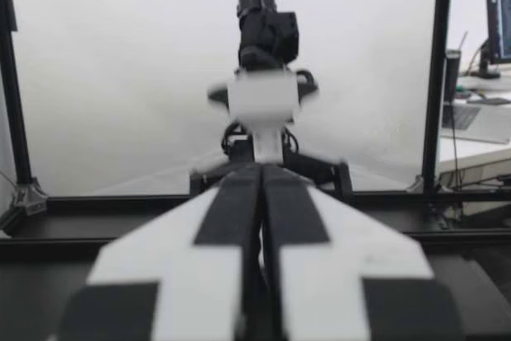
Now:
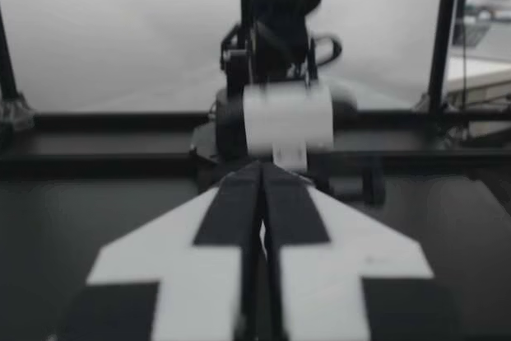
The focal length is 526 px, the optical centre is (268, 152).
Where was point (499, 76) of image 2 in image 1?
[490, 156]
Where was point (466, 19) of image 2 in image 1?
[457, 101]
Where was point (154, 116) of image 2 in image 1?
[161, 199]
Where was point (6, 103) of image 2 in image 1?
[21, 188]
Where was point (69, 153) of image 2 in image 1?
[80, 237]
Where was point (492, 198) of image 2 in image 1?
[486, 277]
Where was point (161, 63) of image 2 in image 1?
[168, 149]
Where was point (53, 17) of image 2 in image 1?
[68, 108]
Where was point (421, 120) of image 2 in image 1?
[416, 201]
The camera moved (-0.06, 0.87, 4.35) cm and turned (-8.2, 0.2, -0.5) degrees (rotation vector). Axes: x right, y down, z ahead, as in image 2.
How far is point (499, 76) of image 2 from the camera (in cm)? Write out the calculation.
Match in image 1: (490, 156)
Lens distortion: small
With the camera's turn undone = (490, 156) rotated by (8.2, -0.2, 0.5) degrees = (490, 82)
Parallax in x = 490 - 499 = -9 px, too small to triangulate
Depth ~ 107.5 cm
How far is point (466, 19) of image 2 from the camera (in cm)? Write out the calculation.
Match in image 1: (457, 101)
Lens distortion: small
With the camera's turn undone = (457, 101) rotated by (8.2, -0.2, 0.5) degrees = (460, 25)
Parallax in x = 460 - 466 = -6 px, too small to triangulate
Depth ~ 152.4 cm
